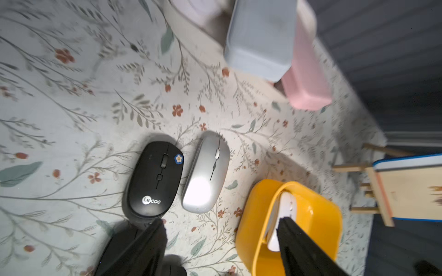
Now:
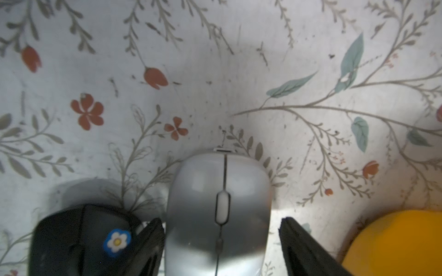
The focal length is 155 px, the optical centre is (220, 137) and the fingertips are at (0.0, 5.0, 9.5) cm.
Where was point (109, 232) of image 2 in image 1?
[176, 154]
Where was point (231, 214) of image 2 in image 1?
[219, 156]
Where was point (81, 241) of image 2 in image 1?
[167, 153]
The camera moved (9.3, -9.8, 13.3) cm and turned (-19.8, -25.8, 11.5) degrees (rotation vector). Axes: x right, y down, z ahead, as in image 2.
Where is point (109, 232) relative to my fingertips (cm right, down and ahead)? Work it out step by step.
In image 1: (176, 154)
Lens distortion: small
With the camera's turn undone = (176, 154) rotated by (19.8, 25.8, -11.5) degrees = (246, 101)
Shift in x = 246 - 109 = 137 px
Pixels from centre = 246 - 220 = 26 px
Depth = (focal length × move right - pixels from centre × move ahead) / shift = (155 × 9.3 - 26 × 13.3) / 137 = (1441.5 - 345.8) / 137 = 1095.7 / 137 = 8.0 cm
Right of the camera ≈ -5.7 cm
Down from the camera ≈ 4.6 cm
From the fingertips = (right, down, depth) - fingertips = (-5.7, 4.6, 8.0) - (0.0, 5.0, 9.5) = (-5.7, -0.4, -1.5) cm
Between the fingers? no
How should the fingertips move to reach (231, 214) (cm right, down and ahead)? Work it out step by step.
In image 1: (219, 156)
Lens distortion: small
With the camera's turn undone = (219, 156) rotated by (19.8, 25.8, -11.5) degrees = (293, 92)
Shift in y = 92 - 214 = -122 px
Pixels from centre = 92 - 137 = -45 px
Depth = (focal length × move down - pixels from centre × move ahead) / shift = (155 × (-9.8) - (-45) × 13.3) / (-122) = (-1519 - (-598.5)) / (-122) = -920.5 / (-122) = 7.5 cm
Right of the camera ≈ 0.5 cm
Down from the camera ≈ 3.5 cm
From the fingertips = (right, down, depth) - fingertips = (0.5, 3.5, 7.5) - (0.0, 5.0, 9.5) = (0.5, -1.5, -2.0) cm
Between the fingers? no
